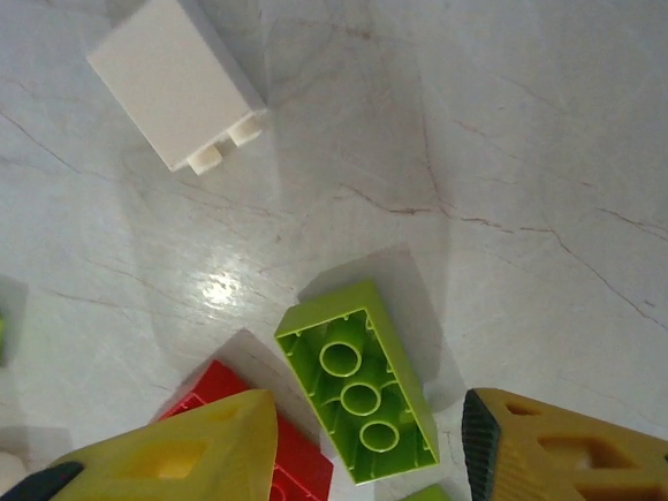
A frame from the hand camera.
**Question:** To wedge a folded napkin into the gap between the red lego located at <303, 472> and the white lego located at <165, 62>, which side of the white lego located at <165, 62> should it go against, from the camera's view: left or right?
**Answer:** Right

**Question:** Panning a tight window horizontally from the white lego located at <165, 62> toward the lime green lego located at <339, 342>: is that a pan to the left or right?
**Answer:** Right

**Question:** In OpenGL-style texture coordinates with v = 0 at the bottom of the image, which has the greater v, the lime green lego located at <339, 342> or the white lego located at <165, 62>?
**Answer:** The white lego

